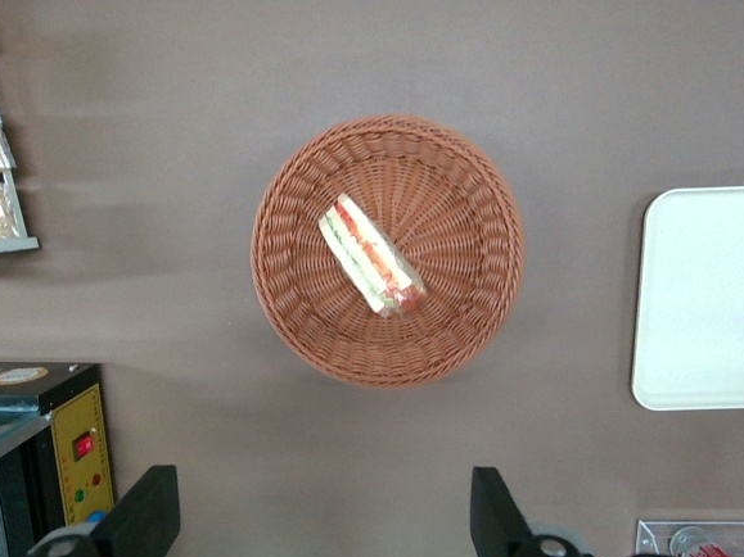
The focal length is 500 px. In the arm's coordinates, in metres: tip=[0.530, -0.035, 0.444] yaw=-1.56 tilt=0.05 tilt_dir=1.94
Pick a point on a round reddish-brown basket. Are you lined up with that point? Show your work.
Round reddish-brown basket: at (296, 322)
Spot straight below the gripper: (371, 290)
Gap right in the image: about -0.086 m
Gap up in the image: about -0.031 m
Image right, in the arm's axes = (cos(yaw), sin(yaw)) = (cos(-1.56), sin(-1.56)) = (0.011, -1.000)
Image up, in the arm's axes = (-sin(yaw), cos(yaw)) = (1.000, 0.011)
Move = gap right * image right + gap up * image up = -0.086 * (0.011, -1.000) + (-0.031) * (1.000, 0.011) = (-0.032, 0.086) m
Goal = tip + move = (0.530, -0.035) + (-0.032, 0.086) = (0.498, 0.051) m
Distance to move = sqrt((-0.032)^2 + 0.086^2) = 0.092 m
Lined up (within 0.02 m)? 0.092 >= 0.02, so no
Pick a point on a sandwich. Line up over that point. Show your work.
Sandwich: at (372, 257)
Spot straight below the gripper: (371, 290)
Gap right in the image: about 0.004 m
Gap up in the image: about 0.048 m
Image right, in the arm's axes = (cos(yaw), sin(yaw)) = (cos(-1.56), sin(-1.56)) = (0.011, -1.000)
Image up, in the arm's axes = (-sin(yaw), cos(yaw)) = (1.000, 0.011)
Move = gap right * image right + gap up * image up = 0.004 * (0.011, -1.000) + 0.048 * (1.000, 0.011) = (0.048, -0.003) m
Goal = tip + move = (0.530, -0.035) + (0.048, -0.003) = (0.578, -0.038) m
Distance to move = sqrt(0.048^2 + (-0.003)^2) = 0.048 m
Lined up before the move (within 0.02 m)? 0.048 >= 0.02, so no
